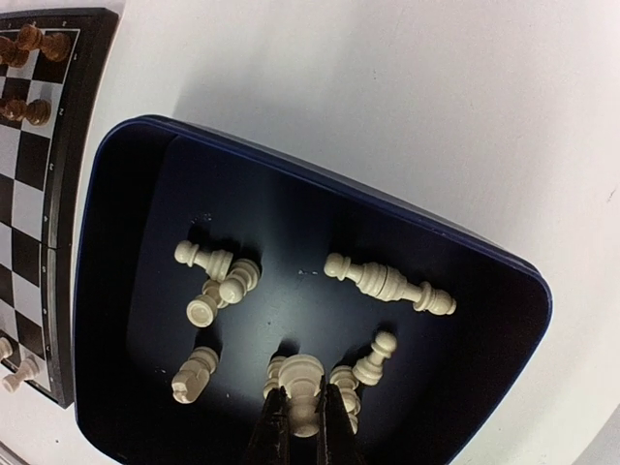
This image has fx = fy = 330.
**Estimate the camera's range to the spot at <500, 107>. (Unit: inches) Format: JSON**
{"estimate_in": 5.5}

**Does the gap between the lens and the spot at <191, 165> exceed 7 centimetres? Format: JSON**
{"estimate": true}

